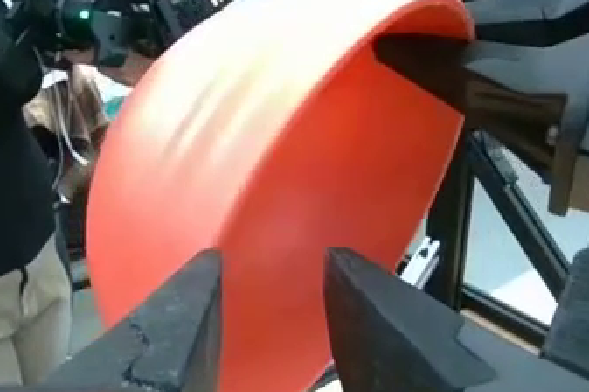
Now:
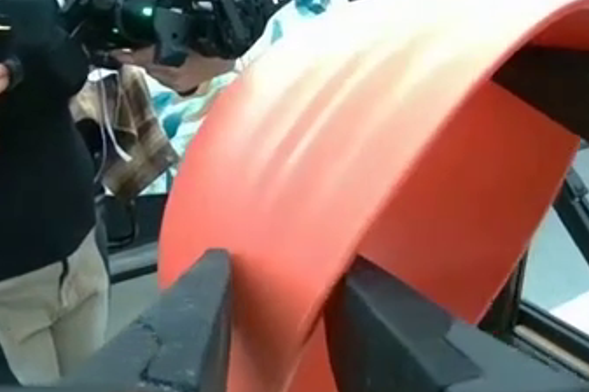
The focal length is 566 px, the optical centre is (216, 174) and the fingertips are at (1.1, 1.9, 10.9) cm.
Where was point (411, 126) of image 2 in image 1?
[277, 110]
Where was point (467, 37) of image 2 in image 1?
[326, 31]
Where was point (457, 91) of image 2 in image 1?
[316, 78]
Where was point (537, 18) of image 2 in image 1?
[387, 13]
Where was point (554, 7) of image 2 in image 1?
[403, 3]
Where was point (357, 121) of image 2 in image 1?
[234, 108]
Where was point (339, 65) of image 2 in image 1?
[224, 60]
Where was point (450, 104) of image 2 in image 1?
[307, 89]
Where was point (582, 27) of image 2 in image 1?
[438, 18]
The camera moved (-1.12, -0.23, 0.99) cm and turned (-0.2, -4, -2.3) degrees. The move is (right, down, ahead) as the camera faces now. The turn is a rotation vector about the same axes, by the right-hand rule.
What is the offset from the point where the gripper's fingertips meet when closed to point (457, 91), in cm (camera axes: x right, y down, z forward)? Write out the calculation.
Match in image 1: (316, 78)
Lens distortion: small
Corrected for the turn = (316, 78) rotated by (0.2, 4, 2.3) degrees = (361, 79)
Disparity in x = 361 - 457 = -96 px
Pixels from centre = 361 - 216 = 145 px
Depth = (focal length * move right - pixels from centre * move ahead) / disparity = (566 * (-1.12) - 145 * 0.99) / (-96) = (-633.92 - 143.55) / (-96) = -777.47 / (-96) = 8.1 cm
Right of the camera = (x - centre x) * depth / focal length = (457 - 216) * 8.1 / 566 = 3.4 cm
Down from the camera = (y - centre y) * depth / focal length = (91 - 174) * 8.1 / 566 = -1.2 cm
Offset = (right, down, depth) - fingertips = (3.4, -1.2, 8.1) - (1.1, 1.9, 10.9) = (2.3, -3.1, -2.8) cm
Would closing now pinch that exact spot? no
